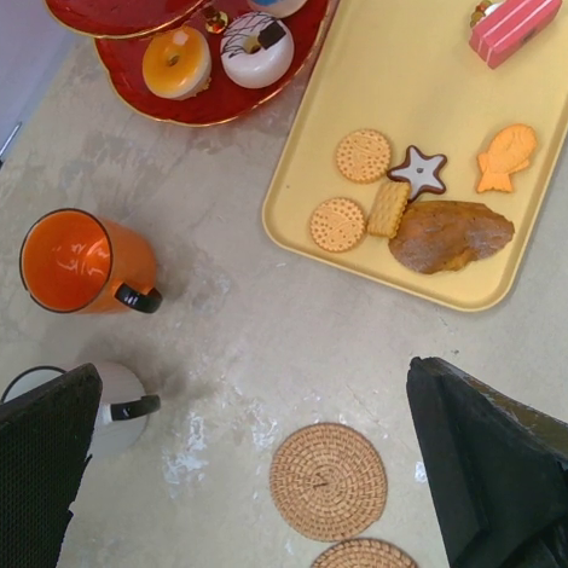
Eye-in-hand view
Q: To nest the white mug at <126, 404> onto the star, which horizontal direction must the white mug at <126, 404> move as the camera sees it: right or left? Format: JSON
A: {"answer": "right"}
Q: Which way, rightward or leftward in the camera's view, must the star be slid to knock into the orange mug at <87, 262>? Format: JSON
A: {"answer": "leftward"}
Q: If I add a logo on one half, which half makes it overlap the white mug at <126, 404>, left or right? Format: JSON
A: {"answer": "left"}
